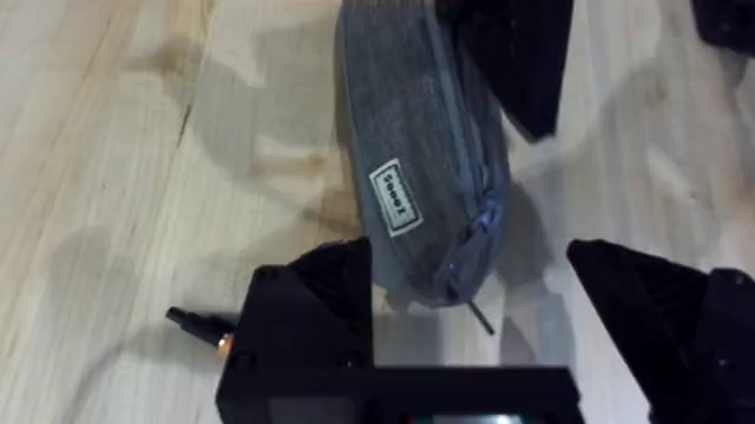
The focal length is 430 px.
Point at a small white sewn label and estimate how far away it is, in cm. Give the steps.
Pixel: (396, 196)
Edge pixels: (381, 165), (407, 231)
Apparent size = √((407 - 381)² + (231 - 165)²) = 71 px
Physical size ≈ 3.7 cm
Distance from the camera = focal length · physical size / apparent size = 430 · 3.7 / 71 = 22.4 cm
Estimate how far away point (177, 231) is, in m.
0.244
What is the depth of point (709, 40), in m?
0.352
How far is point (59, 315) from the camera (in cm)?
22.1
